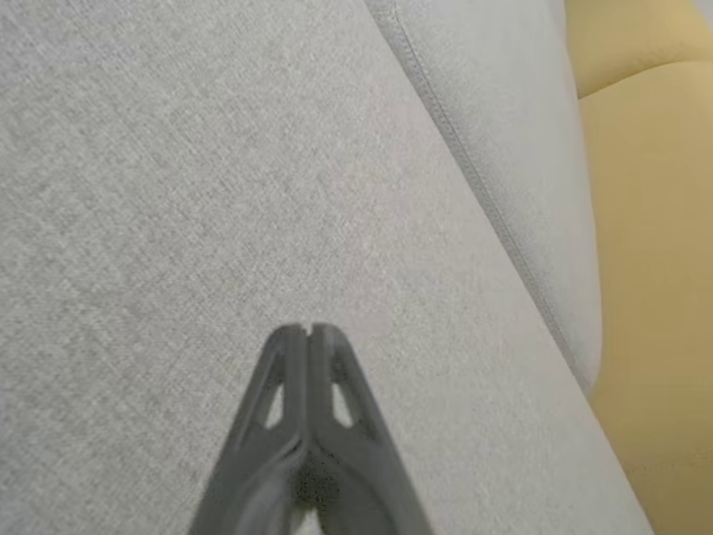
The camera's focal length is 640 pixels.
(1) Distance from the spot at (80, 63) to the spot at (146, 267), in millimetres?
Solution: About 57 millimetres
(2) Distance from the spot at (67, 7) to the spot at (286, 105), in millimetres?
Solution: About 93 millimetres
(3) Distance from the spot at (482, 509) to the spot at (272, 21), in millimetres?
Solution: About 220 millimetres
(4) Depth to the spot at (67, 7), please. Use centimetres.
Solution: About 16.9 centimetres
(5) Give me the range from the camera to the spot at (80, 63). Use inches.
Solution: About 6.5 inches
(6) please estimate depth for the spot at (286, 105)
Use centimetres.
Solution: About 24.6 centimetres
